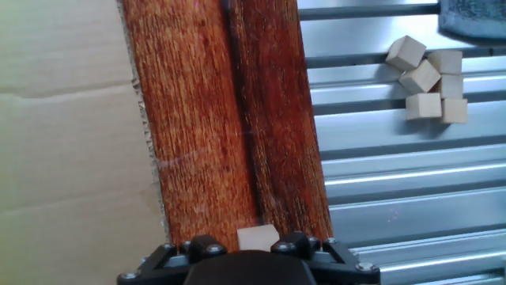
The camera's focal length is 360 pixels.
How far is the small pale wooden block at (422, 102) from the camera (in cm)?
28.5
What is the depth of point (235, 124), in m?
0.29
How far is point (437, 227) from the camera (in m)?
0.32
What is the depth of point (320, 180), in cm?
30.1
